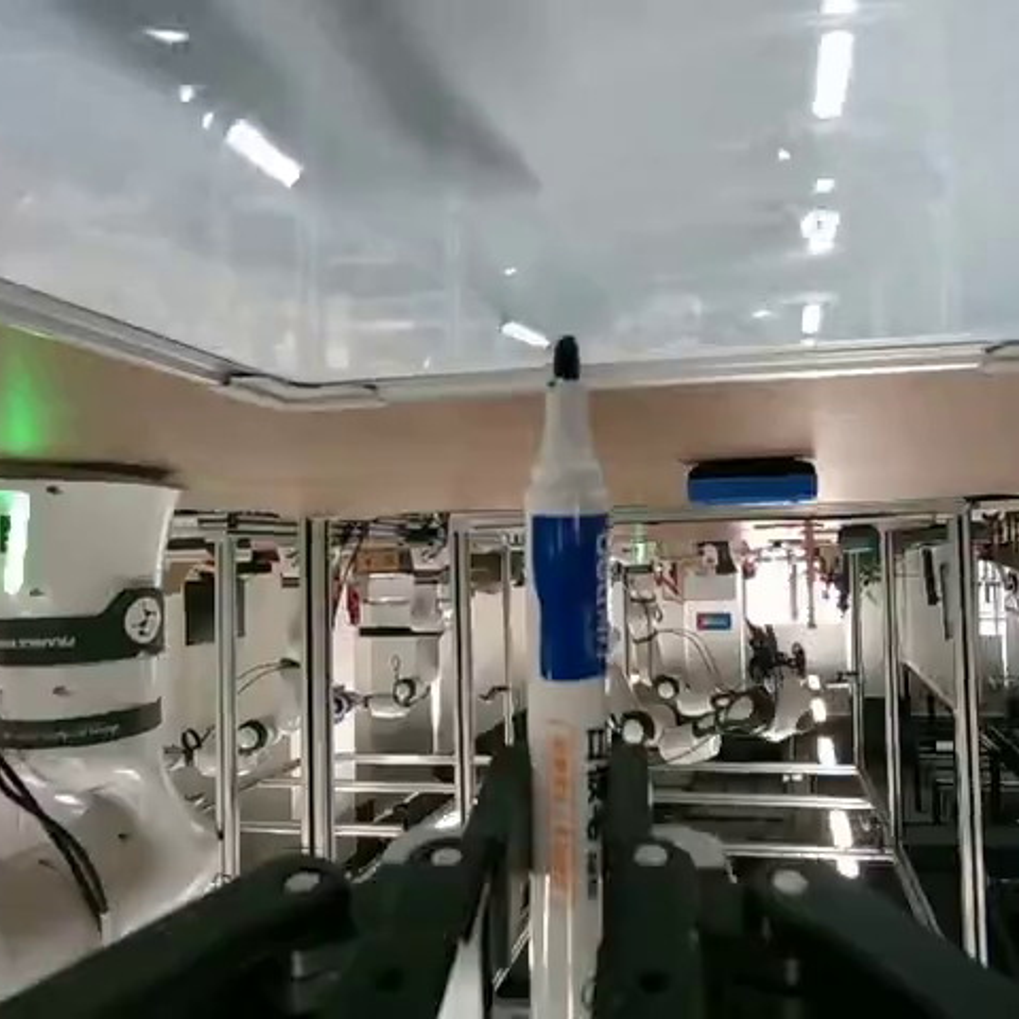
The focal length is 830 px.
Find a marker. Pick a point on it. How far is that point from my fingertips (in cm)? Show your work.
Where the fingertips would meet: at (573, 788), depth ≈ 15.6 cm
Marker: at (567, 504), depth ≈ 13.4 cm
Forward = object depth - fingertip depth = 13.4 - 15.6 = -2.2 cm
Right of the fingertips ≈ 0.0 cm
Down from the fingertips ≈ -5.3 cm
Distance = √(forward² + right² + down²) = √((-2.2)² + 0.0² + (-5.3)²) = 5.7 cm
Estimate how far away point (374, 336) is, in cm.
23.5
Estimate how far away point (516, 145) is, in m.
0.127
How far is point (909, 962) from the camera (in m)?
0.087
